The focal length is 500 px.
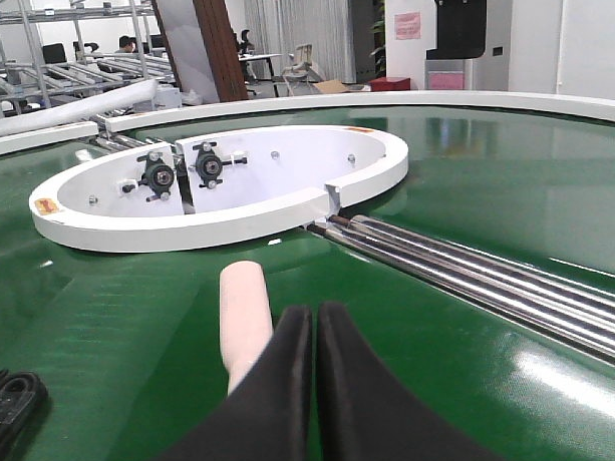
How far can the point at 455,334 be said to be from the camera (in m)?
0.413

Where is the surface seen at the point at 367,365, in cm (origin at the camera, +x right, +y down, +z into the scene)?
(1.1, 2.4, 8.9)

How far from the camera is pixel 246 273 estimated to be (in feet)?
1.386

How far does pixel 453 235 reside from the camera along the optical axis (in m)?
0.607

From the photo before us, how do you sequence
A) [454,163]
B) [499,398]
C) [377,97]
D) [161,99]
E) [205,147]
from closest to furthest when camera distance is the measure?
[499,398], [454,163], [205,147], [377,97], [161,99]

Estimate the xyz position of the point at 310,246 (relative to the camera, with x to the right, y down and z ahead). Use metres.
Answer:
(0.004, 0.019, 0.604)

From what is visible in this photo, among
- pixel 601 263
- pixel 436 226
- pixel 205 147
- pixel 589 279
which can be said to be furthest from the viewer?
pixel 205 147

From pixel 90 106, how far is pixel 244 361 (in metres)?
1.807

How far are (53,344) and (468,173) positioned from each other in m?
0.647

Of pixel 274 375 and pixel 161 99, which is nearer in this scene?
pixel 274 375

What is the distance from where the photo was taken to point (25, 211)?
32.77 inches

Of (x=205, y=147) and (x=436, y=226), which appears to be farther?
(x=205, y=147)

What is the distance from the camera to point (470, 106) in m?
1.405

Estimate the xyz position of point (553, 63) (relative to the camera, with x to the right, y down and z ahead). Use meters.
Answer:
(1.605, -1.094, 3.235)

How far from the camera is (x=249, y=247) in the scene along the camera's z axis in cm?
61.6

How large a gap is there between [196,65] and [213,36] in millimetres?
220

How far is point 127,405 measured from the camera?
1.228 feet

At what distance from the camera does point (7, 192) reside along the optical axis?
0.960 metres

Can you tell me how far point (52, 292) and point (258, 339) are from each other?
1.091 ft

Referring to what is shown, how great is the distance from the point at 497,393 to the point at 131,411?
25.9cm

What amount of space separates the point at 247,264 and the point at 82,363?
0.161 metres

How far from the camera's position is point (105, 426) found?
35.7 cm

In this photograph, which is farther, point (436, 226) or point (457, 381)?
point (436, 226)
